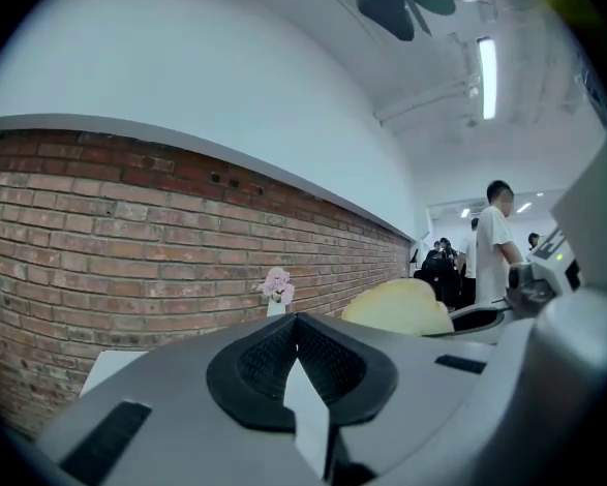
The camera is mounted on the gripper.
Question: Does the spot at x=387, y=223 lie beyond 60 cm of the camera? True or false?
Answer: true

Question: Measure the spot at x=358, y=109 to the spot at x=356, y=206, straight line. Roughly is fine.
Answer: 107 cm

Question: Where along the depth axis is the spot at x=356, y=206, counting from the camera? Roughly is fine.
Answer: 94 cm

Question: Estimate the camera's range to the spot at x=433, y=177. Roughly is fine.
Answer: 252 cm

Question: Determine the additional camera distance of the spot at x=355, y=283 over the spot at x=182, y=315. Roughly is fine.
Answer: 73 cm

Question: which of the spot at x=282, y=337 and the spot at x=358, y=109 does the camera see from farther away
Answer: the spot at x=358, y=109

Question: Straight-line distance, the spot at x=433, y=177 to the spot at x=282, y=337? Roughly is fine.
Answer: 387 cm

